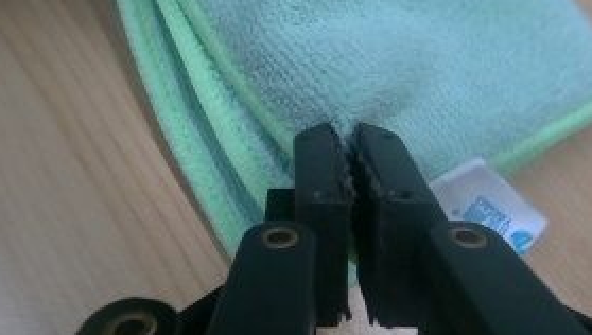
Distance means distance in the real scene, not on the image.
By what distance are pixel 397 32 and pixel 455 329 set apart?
0.250ft

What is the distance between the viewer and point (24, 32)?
0.158 meters

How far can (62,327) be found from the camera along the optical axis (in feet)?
0.402

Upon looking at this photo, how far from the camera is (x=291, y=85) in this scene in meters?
0.106

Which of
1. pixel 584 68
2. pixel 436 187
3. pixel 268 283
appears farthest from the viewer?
pixel 584 68

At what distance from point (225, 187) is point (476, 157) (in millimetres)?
61

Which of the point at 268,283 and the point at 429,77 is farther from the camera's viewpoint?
the point at 429,77

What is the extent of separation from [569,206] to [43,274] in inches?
6.02

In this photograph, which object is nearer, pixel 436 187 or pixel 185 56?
pixel 436 187

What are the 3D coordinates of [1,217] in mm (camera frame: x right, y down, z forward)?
(-84, 14, 133)

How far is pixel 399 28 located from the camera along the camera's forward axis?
0.380ft

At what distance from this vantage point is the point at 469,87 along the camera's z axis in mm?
112

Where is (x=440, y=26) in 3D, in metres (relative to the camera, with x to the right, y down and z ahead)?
(0.038, -0.037, 0.119)

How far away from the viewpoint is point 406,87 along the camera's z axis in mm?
108

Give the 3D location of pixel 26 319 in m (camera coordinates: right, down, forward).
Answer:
(-0.070, 0.039, 0.123)

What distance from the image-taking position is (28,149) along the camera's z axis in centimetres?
14.1

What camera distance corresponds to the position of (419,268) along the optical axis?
0.072 meters

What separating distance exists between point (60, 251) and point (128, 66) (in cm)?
6.3

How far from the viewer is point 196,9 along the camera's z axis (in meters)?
0.126

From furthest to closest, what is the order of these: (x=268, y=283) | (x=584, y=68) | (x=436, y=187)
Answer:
(x=584, y=68) → (x=436, y=187) → (x=268, y=283)

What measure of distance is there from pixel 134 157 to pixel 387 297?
94mm

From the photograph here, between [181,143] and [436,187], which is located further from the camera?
[181,143]
